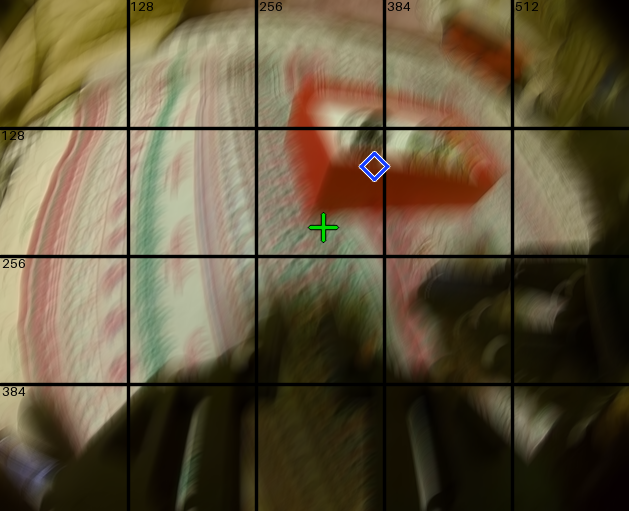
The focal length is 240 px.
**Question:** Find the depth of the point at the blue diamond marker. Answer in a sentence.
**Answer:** The estimated depth of the point at the blue diamond marker from the camera is 12.7cm.

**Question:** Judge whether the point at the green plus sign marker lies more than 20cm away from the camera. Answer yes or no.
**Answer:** no

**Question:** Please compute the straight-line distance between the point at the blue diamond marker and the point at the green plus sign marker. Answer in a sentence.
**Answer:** The vector from the point at the blue diamond marker to the point at the green plus sign marker has a length of 5.4cm.

